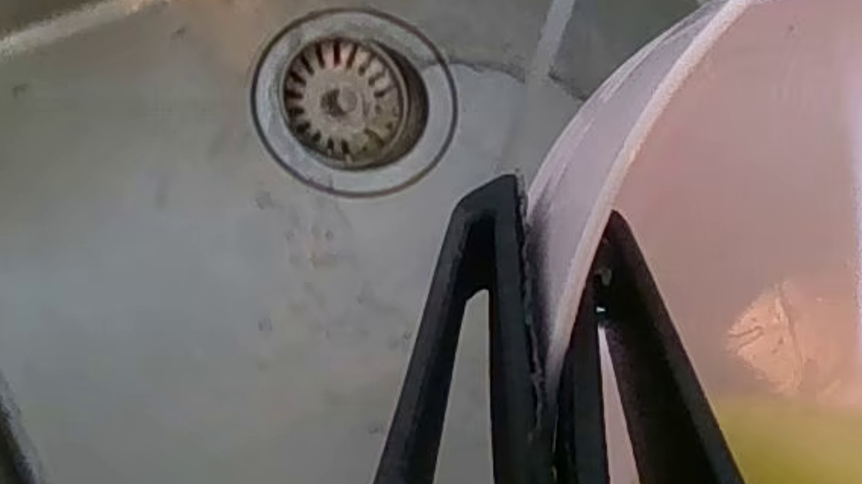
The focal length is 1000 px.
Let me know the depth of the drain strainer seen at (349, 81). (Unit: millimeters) 564mm
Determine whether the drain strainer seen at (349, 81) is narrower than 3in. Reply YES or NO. NO
